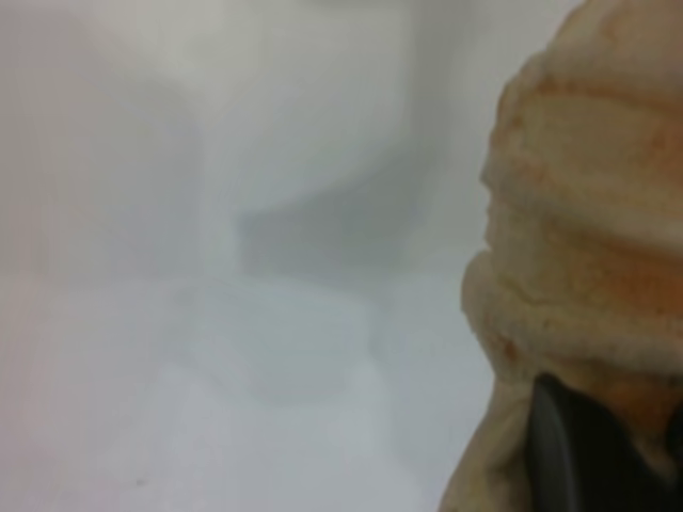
Tell me if the spot at pixel <98, 474> is nearer to the camera than 96 mm. -> no
Tell me if the spot at pixel <162, 185> is nearer to the camera than 400 mm. -> yes
Tell me if the spot at pixel <241, 322> is nearer to the camera than 100 mm. -> no
Tell me if the spot at pixel <668, 435> is nearer to the camera than 70 mm. -> no
